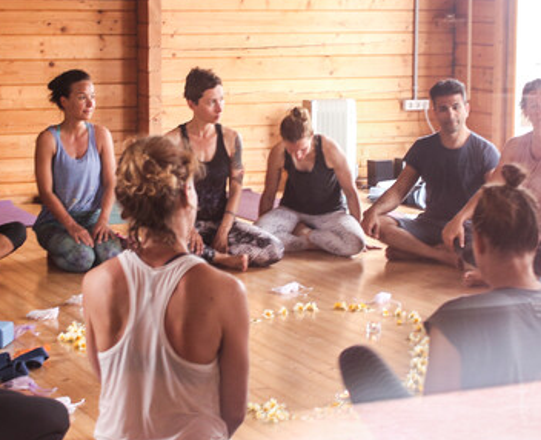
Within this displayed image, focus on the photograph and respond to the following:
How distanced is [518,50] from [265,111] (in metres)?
4.14

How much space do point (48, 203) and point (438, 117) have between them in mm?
1669

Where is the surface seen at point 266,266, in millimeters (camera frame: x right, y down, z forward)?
(-15, 190, 4898)

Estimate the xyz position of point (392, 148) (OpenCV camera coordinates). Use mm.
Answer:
(751, -439, 7344)

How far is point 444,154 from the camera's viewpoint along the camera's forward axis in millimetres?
4075

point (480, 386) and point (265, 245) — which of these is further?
point (265, 245)

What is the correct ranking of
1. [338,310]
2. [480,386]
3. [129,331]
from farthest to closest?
[338,310]
[129,331]
[480,386]

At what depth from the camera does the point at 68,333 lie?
152 inches

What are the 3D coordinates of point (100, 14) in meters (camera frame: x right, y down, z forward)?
(-0.95, -1.15, 6.70)

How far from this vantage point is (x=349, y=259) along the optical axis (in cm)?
494

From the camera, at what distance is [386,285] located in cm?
410

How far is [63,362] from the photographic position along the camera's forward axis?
3612 mm

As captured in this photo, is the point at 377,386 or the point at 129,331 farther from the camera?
the point at 129,331

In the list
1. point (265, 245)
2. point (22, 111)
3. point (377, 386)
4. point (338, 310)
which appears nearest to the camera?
point (377, 386)

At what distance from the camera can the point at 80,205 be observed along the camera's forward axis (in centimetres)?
496

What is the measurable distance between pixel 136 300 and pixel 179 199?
20 centimetres

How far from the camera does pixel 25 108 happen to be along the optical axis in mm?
6569

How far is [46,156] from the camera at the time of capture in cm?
478

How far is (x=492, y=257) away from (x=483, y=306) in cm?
8

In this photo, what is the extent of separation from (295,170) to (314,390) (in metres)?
2.36

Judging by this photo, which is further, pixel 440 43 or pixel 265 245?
pixel 440 43

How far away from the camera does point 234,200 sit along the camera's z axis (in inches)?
195

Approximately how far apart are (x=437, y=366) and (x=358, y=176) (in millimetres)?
5752
